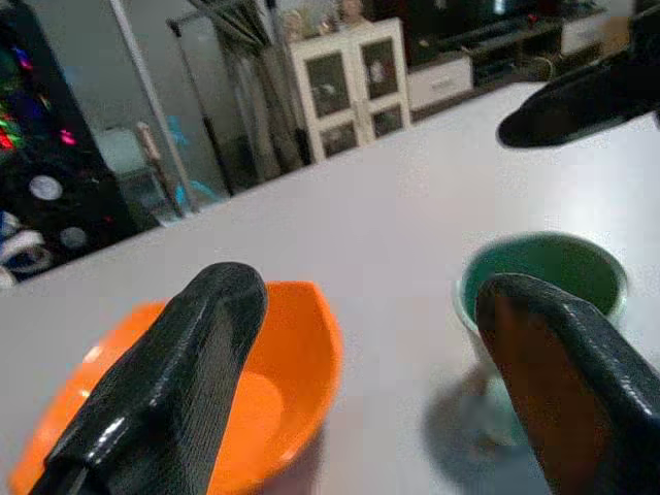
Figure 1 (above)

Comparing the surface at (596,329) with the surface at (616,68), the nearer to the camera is the surface at (596,329).
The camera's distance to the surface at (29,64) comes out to 36.8 inches.
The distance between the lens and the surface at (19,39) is 35.9 inches.
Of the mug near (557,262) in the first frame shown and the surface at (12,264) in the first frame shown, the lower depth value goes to the mug near (557,262) in the first frame shown.
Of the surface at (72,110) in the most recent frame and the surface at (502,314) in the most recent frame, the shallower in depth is the surface at (502,314) in the most recent frame.
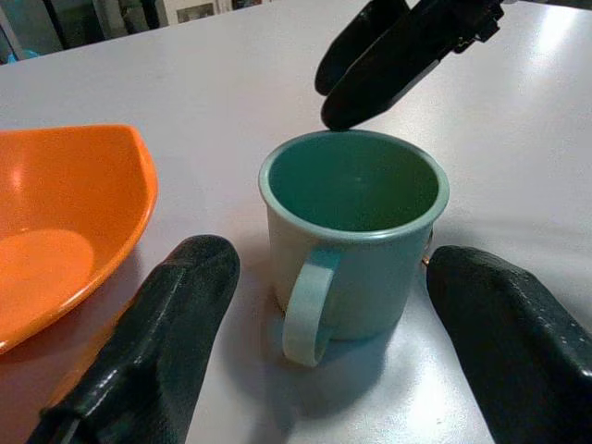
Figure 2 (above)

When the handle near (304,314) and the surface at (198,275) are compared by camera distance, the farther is the handle near (304,314).
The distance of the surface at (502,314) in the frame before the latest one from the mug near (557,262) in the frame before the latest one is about 7.0 inches.
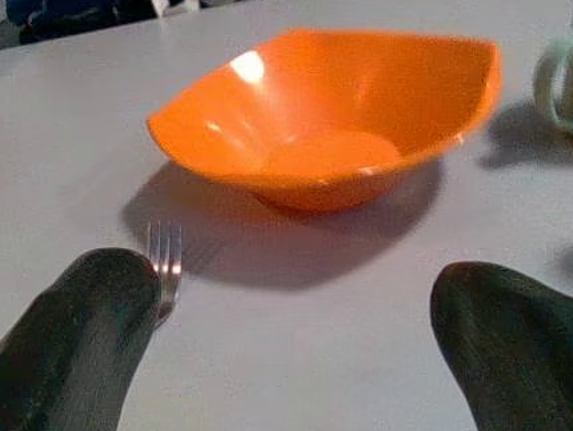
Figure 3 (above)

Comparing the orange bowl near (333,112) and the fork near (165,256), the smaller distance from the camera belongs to the fork.
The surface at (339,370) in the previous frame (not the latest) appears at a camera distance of 7.1 inches.
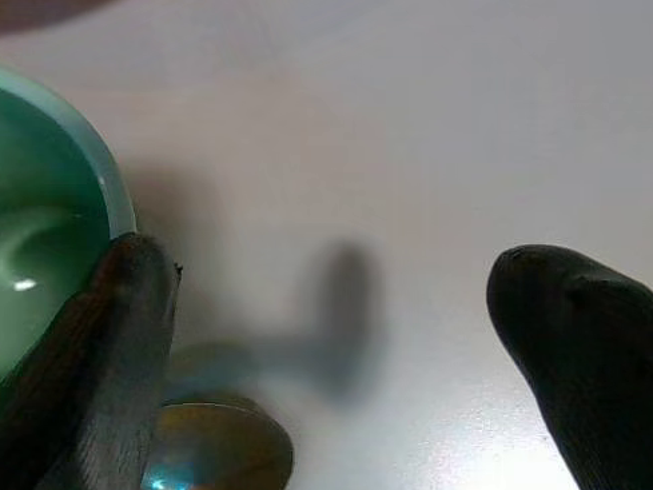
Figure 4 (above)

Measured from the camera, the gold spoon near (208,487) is 5.8 inches away.
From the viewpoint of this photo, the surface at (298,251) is 6.8 inches away.
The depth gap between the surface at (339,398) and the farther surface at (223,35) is 1.0 inches.
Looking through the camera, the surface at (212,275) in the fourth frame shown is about 6.7 inches away.
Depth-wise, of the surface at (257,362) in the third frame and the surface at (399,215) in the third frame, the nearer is the surface at (257,362) in the third frame.
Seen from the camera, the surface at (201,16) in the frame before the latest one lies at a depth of 28.5 inches.
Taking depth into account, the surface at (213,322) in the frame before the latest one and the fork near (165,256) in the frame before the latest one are 2.0 inches apart.
